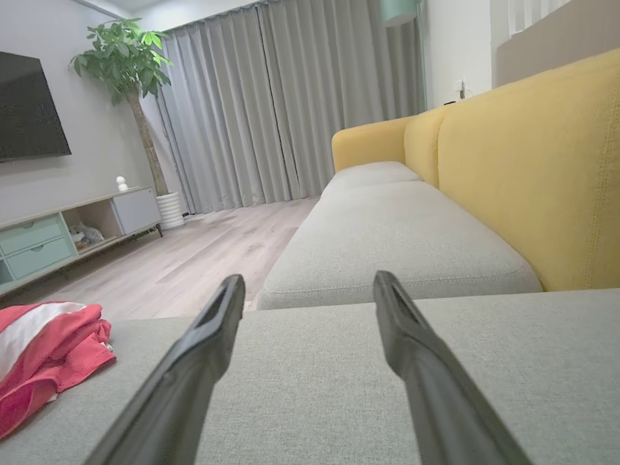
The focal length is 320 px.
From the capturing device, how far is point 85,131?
2826 mm

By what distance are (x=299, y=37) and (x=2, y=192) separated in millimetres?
2995

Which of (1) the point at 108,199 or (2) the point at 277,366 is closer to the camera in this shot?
(2) the point at 277,366

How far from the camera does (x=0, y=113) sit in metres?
2.06

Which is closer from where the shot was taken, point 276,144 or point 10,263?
point 10,263

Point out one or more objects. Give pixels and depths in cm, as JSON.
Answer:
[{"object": "plant", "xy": [126, 57], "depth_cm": 300.5}]

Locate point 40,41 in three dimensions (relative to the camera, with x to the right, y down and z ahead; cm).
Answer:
(-212.4, -151.0, 250.0)

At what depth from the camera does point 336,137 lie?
2892mm

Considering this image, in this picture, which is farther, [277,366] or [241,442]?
[277,366]

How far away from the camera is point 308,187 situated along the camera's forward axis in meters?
3.90

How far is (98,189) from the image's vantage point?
2868 mm

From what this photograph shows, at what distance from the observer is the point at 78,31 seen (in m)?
2.89

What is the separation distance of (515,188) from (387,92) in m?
3.14

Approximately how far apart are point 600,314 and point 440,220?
1.701ft

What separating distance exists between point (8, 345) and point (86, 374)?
3.81 inches

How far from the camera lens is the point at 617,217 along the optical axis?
469 mm

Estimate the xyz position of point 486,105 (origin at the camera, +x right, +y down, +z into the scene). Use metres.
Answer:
(0.503, -0.361, 0.939)

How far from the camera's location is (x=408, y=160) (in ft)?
7.93
